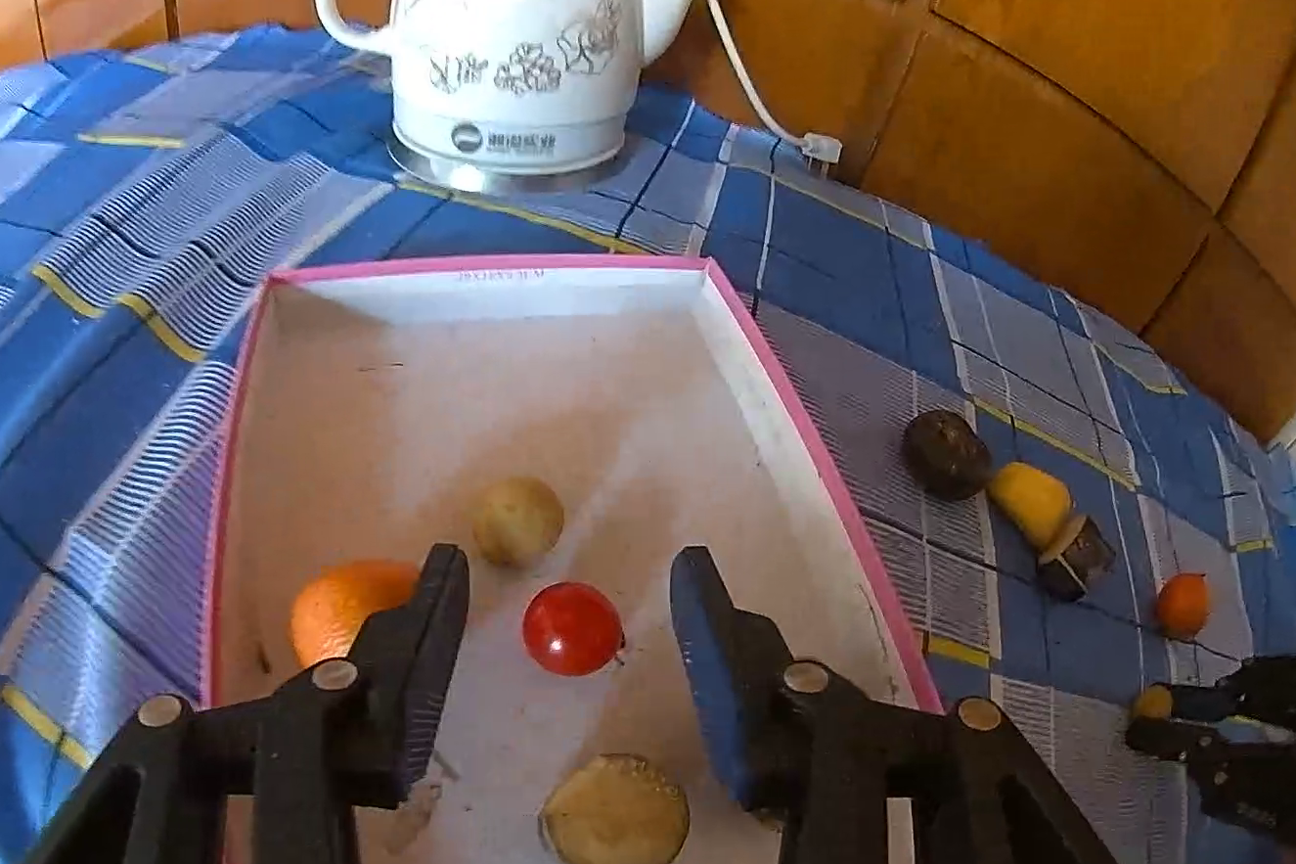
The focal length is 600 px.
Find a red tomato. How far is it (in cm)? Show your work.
Pixel: (573, 632)
Edges: (536, 594), (606, 664)
Span in pixels = sqrt((606 - 536)^2 + (664 - 594)^2) = 99 px
Physical span: about 2.6 cm
Distance = focal length * physical span / span in pixels = 600 * 2.6 / 99 = 15.8 cm
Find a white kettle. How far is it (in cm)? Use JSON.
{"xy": [524, 31], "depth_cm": 25.8}
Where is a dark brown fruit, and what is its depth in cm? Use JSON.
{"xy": [943, 451], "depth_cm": 22.1}
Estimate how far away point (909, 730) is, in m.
0.065
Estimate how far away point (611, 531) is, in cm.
19.2
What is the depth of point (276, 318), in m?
0.213
